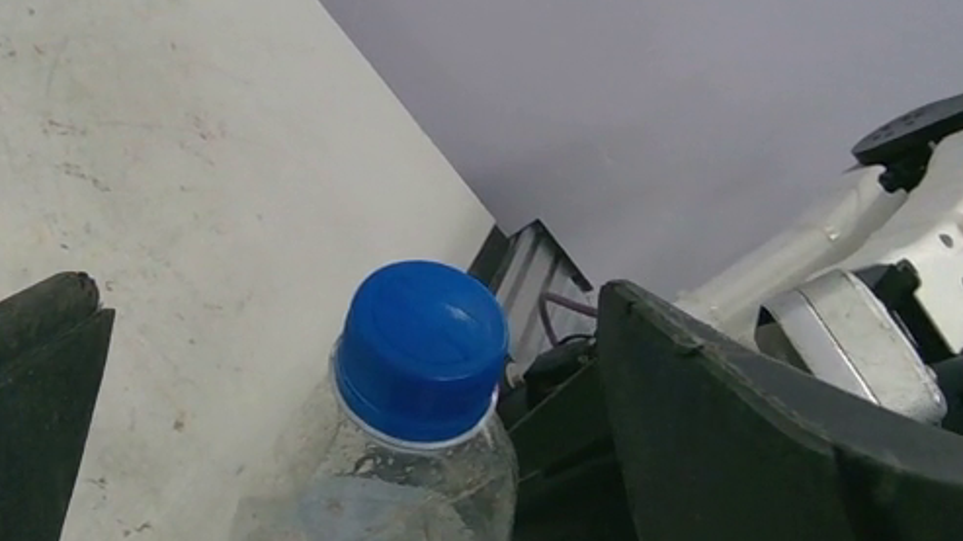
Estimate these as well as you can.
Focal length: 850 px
Q1. How far is the bottle near x=370, y=528 from the end effector fingertips in mm?
A1. 57

